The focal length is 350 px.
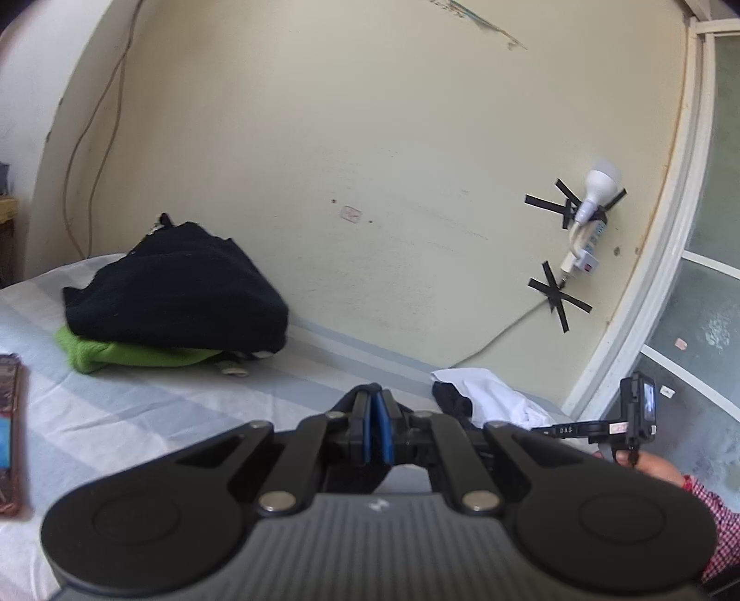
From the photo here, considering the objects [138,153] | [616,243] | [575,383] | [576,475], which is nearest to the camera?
[576,475]

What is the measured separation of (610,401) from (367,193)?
2.522 ft

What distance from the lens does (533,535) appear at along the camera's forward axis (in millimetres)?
46

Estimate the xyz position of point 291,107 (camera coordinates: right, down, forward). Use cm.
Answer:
(-15.7, -37.4, 52.3)

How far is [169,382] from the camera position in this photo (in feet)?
0.923

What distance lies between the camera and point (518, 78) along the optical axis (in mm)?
554

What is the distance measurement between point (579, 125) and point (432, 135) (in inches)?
14.77

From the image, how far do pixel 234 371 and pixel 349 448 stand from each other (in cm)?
28.9

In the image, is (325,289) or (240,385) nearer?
(240,385)

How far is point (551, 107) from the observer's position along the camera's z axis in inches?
22.92

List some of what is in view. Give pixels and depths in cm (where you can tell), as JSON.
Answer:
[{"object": "white garment", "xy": [495, 398]}, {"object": "cream wall", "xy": [370, 162], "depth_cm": 57.7}, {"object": "dark garment", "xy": [451, 402], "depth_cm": 49.7}, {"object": "striped bed", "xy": [139, 407], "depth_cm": 23.2}, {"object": "taped bulb", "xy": [597, 194], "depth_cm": 58.9}]

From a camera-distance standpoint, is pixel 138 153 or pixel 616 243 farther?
pixel 616 243

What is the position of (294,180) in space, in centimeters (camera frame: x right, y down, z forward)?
(-14.9, -23.8, 56.5)

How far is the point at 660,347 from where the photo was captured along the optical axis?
2.114ft

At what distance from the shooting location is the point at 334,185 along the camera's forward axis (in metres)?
0.579

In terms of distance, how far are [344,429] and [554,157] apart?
0.753m

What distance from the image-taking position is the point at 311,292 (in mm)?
631

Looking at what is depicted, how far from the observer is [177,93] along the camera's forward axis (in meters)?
0.464
